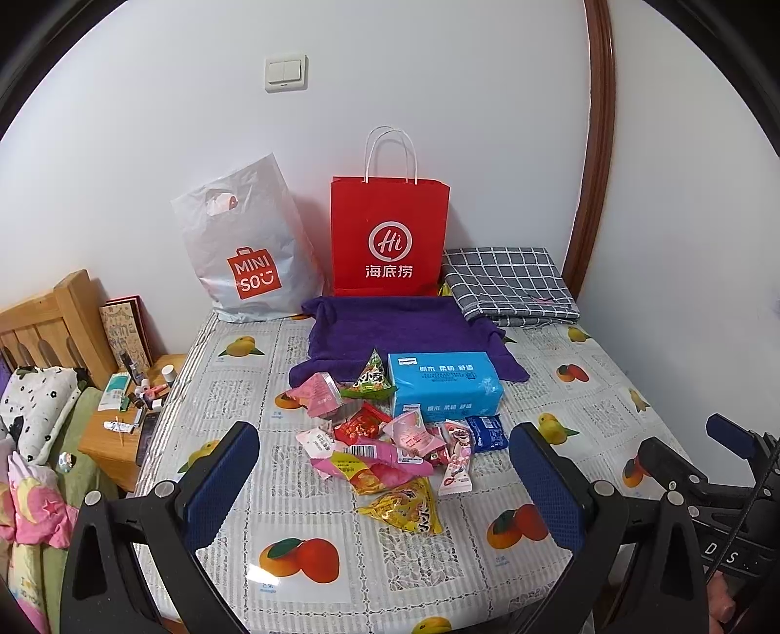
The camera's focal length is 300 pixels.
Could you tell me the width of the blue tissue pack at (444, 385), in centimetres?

9.9 centimetres

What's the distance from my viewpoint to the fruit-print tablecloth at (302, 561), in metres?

0.238 metres

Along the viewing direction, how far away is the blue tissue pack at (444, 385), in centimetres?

38.9 centimetres

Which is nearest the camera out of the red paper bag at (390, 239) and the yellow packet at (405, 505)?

the yellow packet

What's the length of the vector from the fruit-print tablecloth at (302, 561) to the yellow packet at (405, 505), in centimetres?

12.5 centimetres

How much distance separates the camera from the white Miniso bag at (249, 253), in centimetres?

49.8 centimetres

